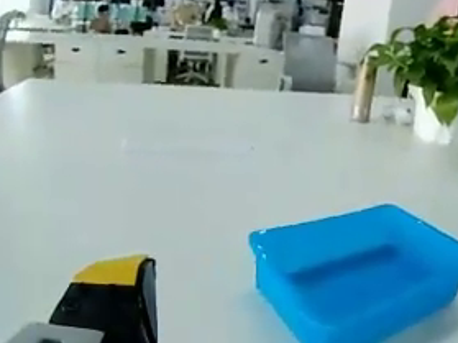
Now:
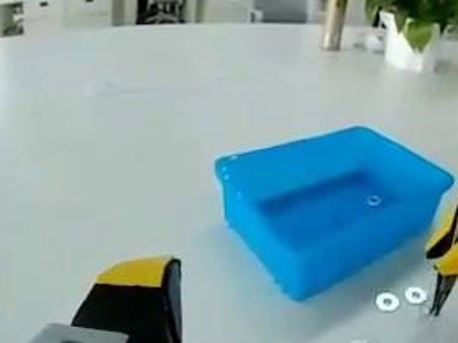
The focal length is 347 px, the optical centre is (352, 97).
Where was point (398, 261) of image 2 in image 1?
[421, 333]
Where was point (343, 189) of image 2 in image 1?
[371, 263]
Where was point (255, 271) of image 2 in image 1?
[283, 337]
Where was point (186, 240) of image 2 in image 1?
[215, 303]
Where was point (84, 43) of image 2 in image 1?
[116, 97]
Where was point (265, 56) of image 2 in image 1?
[295, 126]
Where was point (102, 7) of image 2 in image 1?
[133, 60]
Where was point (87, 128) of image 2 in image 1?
[119, 186]
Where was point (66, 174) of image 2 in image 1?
[97, 228]
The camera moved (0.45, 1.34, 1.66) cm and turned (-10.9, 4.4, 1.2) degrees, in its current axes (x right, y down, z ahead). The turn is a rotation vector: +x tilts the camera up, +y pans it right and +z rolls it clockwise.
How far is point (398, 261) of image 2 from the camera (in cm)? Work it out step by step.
Same point in image 1: (421, 333)
Lens distortion: too large to triangulate
Depth by eye ≈ 25.3 cm
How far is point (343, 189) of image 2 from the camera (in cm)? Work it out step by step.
Same point in image 1: (371, 263)
Lens distortion: too large to triangulate
Depth by eye ≈ 33.4 cm
